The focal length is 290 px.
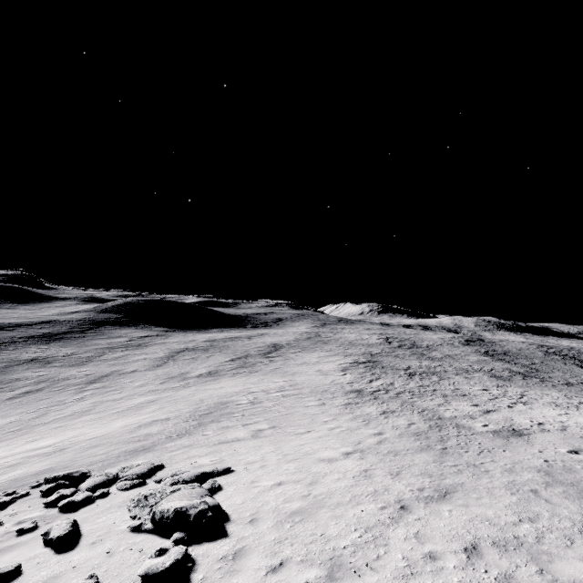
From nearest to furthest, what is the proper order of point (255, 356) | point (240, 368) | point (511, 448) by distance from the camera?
1. point (511, 448)
2. point (240, 368)
3. point (255, 356)

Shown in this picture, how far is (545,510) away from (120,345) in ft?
234

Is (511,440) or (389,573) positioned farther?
(511,440)

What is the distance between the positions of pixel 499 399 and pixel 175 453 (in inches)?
1050

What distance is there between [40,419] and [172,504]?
1128 inches

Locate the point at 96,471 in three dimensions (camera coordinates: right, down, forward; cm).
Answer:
(-920, 847, 1372)

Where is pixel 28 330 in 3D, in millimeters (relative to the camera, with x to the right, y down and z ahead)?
(-66434, 9787, 73688)

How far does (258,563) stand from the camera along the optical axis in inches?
245

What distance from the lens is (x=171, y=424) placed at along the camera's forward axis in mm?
21000

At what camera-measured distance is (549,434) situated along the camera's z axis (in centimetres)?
1512

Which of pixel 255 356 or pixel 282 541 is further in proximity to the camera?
pixel 255 356

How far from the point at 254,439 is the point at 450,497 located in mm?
10161

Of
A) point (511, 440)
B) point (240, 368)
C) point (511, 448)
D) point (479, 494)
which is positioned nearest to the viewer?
point (479, 494)

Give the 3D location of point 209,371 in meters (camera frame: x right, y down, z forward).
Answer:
(-11.92, 11.53, 42.16)

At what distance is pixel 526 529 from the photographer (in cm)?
691

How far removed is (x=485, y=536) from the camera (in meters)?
6.67

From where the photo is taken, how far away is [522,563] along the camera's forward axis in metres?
5.79

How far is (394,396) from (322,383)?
8.68m

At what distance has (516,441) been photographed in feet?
45.6

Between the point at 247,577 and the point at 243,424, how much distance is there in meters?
13.9

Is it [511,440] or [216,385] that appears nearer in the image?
[511,440]

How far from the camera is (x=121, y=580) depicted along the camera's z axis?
617cm

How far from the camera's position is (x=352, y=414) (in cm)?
2014
